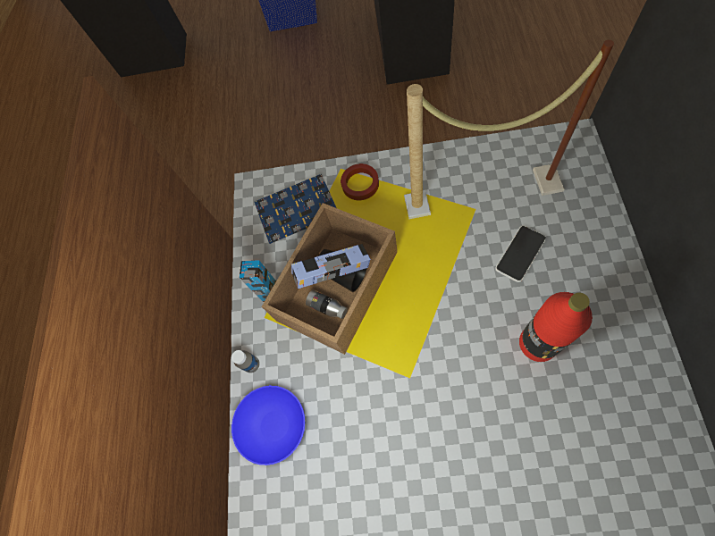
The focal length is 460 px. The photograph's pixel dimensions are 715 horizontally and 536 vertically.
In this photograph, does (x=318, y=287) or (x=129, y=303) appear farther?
(x=318, y=287)

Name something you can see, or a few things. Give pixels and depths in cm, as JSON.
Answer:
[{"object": "bottle", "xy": [245, 361], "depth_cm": 107.1}, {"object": "box", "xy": [330, 265], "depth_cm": 106.0}, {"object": "book", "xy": [292, 207], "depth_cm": 129.3}]

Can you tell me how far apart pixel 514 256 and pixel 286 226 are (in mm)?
606

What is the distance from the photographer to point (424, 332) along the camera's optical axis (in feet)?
3.67

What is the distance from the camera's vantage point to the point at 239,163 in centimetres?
239.8

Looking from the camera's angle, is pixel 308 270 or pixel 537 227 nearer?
pixel 308 270

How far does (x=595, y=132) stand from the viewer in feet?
4.17

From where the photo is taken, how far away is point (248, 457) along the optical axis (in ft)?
3.33

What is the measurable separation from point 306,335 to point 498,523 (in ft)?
1.92

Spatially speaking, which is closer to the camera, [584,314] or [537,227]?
[584,314]

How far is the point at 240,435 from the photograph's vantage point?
105.2cm

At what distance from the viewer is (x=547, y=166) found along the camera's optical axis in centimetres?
123.3

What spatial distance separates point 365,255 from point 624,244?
643 mm

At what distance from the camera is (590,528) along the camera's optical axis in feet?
3.03

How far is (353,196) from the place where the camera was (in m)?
1.27

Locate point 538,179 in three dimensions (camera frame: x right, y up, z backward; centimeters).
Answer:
(47.9, 23.5, -122.3)

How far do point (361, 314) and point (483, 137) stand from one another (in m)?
0.63

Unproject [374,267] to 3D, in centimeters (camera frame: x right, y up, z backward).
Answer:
(4.0, 0.1, -107.2)
